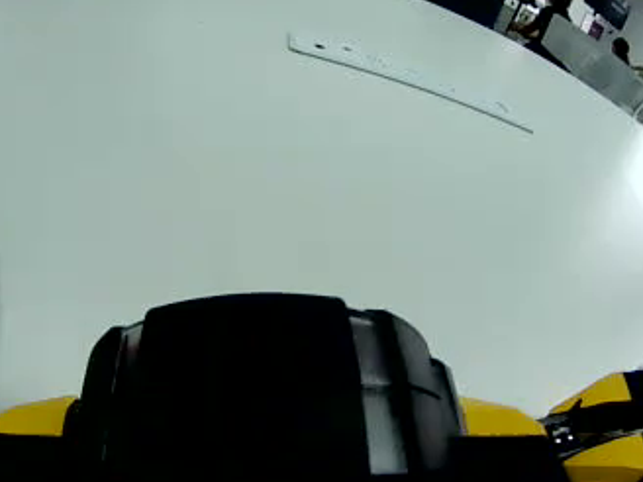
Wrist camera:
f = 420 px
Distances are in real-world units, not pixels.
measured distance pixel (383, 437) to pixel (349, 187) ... 0.186 meters.
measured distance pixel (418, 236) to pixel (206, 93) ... 0.165 meters.
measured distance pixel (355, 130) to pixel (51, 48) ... 0.245 meters.
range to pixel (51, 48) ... 0.245 meters.
